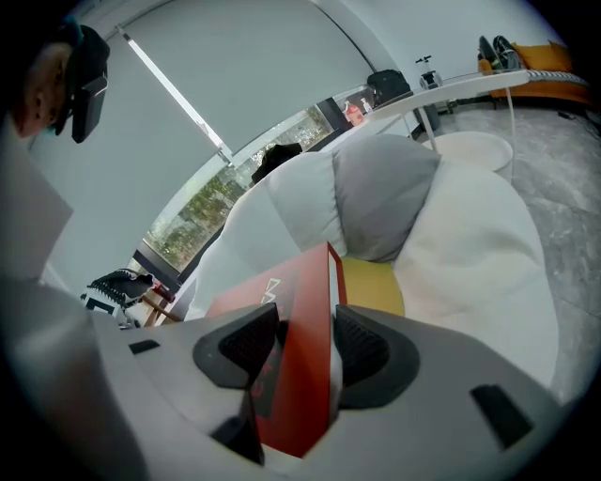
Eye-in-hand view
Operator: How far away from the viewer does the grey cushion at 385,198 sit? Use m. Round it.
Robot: around 0.25 metres
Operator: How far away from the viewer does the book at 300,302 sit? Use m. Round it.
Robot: around 0.10 metres
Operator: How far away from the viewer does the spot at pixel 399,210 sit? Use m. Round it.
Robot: around 0.24 metres
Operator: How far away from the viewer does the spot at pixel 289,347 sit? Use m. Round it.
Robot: around 0.08 metres
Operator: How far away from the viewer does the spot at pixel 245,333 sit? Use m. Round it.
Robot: around 0.06 metres
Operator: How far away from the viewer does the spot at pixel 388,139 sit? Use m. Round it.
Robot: around 0.25 metres
